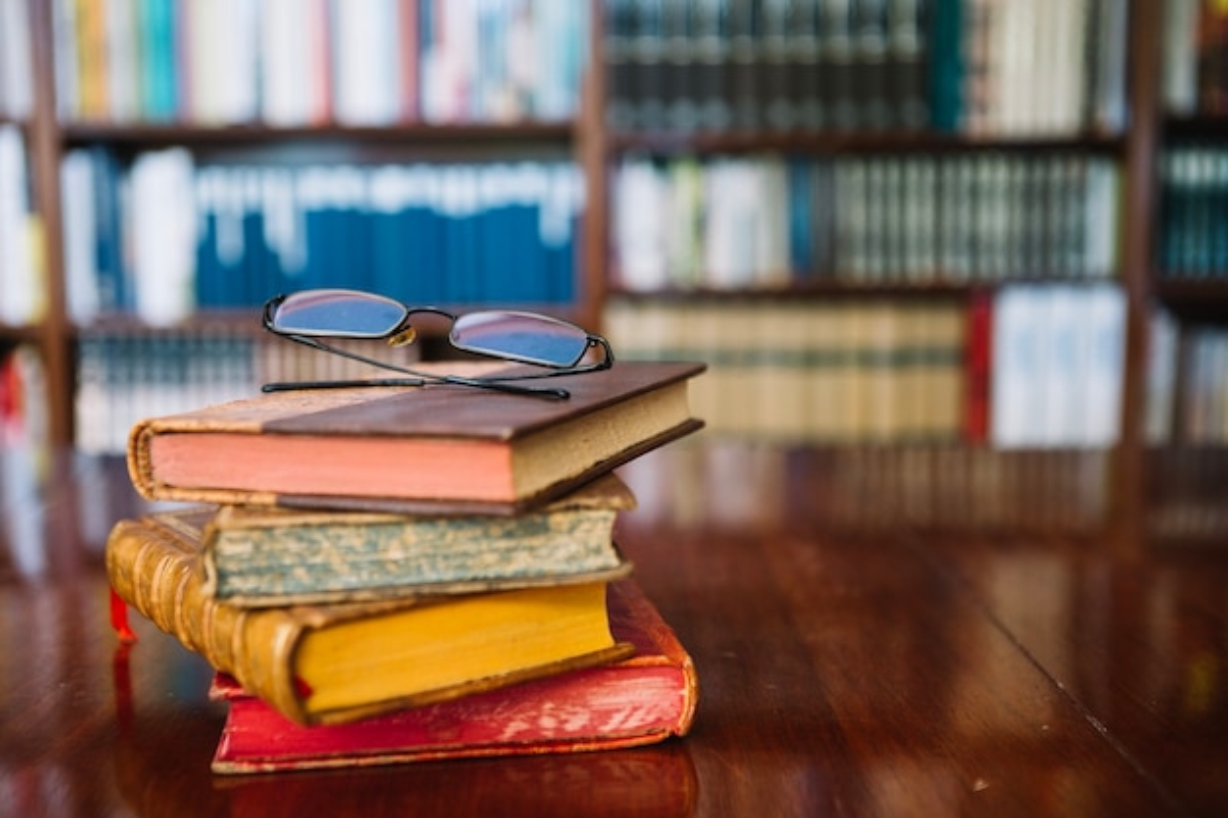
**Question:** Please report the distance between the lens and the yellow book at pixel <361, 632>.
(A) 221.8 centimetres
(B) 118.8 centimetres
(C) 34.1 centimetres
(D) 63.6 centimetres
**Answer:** D

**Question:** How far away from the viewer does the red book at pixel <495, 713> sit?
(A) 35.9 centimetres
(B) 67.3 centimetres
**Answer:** B

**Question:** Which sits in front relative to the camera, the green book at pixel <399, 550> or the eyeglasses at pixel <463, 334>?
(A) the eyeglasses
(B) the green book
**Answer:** B

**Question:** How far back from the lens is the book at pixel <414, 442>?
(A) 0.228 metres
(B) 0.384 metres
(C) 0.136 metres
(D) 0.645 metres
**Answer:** D

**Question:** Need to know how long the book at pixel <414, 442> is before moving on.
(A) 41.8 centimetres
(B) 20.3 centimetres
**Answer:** B

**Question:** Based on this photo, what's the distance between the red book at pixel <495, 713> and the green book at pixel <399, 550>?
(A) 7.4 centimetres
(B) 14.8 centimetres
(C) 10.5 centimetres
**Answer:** A

